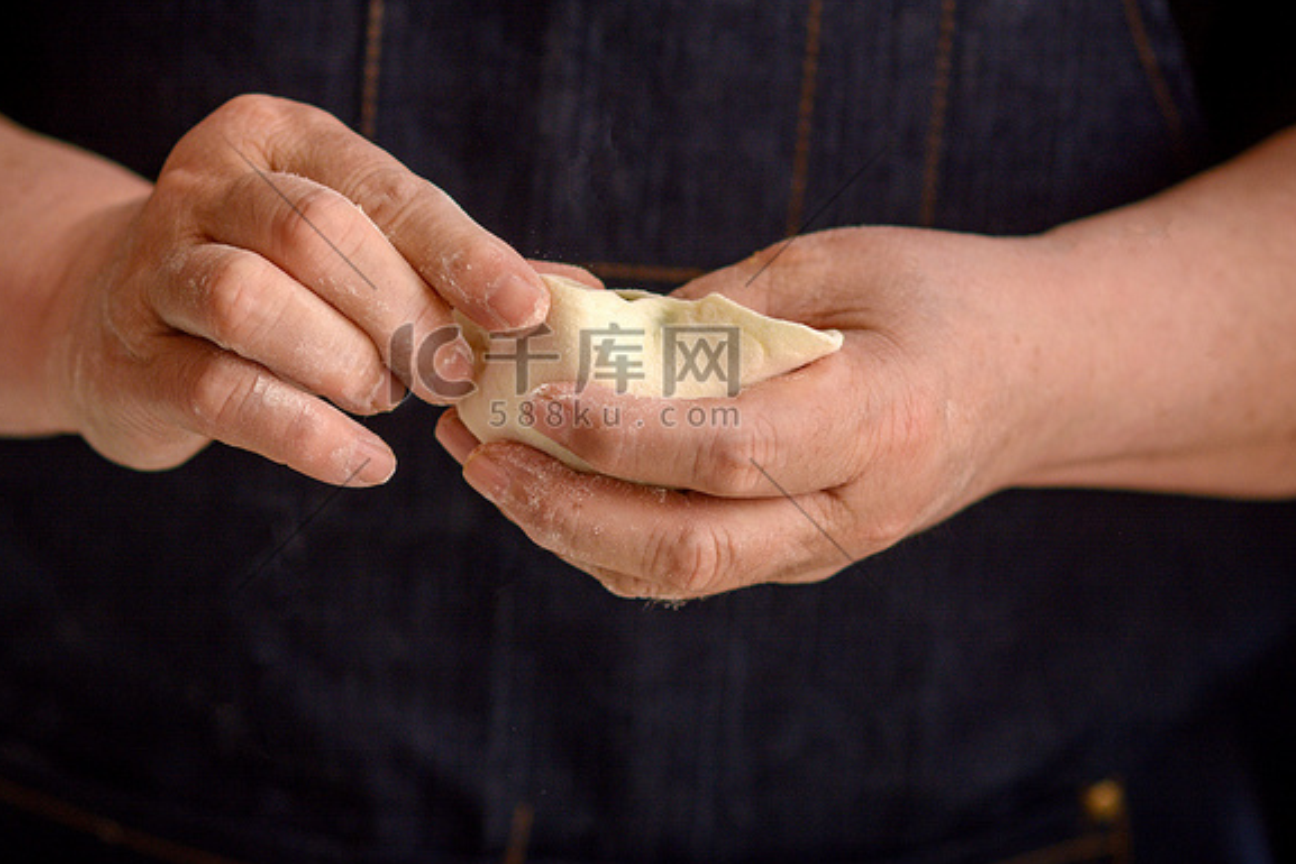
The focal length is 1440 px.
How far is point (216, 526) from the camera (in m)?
0.48
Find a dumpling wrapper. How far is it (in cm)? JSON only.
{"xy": [630, 355], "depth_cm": 32.6}
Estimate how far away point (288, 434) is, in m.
0.33
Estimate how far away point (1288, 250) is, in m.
0.44
